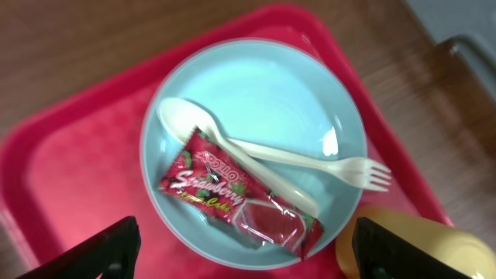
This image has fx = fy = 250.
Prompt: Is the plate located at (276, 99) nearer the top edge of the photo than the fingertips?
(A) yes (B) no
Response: (A) yes

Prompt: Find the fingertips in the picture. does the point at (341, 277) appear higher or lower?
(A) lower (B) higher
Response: (A) lower

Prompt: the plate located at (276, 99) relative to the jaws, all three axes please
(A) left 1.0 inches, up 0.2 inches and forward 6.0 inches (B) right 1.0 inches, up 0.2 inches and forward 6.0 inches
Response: (B) right 1.0 inches, up 0.2 inches and forward 6.0 inches

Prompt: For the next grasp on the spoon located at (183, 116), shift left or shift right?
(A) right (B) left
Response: (B) left

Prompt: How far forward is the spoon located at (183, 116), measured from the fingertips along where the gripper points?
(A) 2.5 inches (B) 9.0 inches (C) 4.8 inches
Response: (C) 4.8 inches

